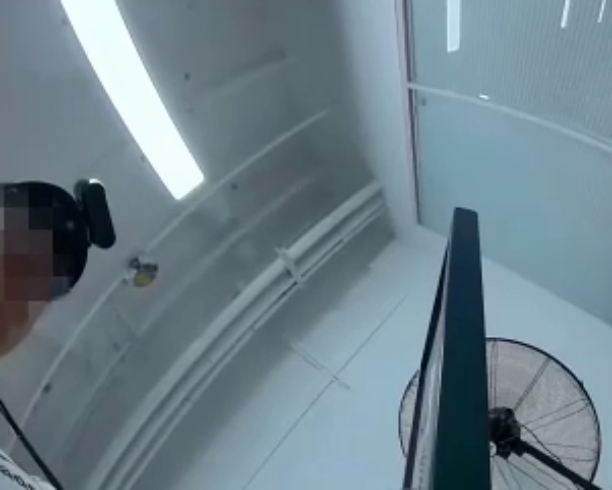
### Which one is more in the foreground, point (505, 106) or point (338, 318)? Answer in JSON.
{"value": "point (505, 106)"}

### Work out whether point (427, 301) or point (279, 127) is the more distant one. Answer in JSON.
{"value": "point (279, 127)"}

### Camera distance of point (425, 310)? Measure in m. Answer in JSON.
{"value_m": 2.10}

### How far into the scene is point (155, 411), counting from the camera? Measure in m. Answer in JSON.
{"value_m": 1.88}

### What's the distance from my viewpoint to point (283, 438)? Measure in m. Answer in JSON.
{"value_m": 1.88}

### What's the as-the-crow-flies distance from point (425, 310) to point (279, 127)? Measure in m. Answer in JSON.
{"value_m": 1.84}

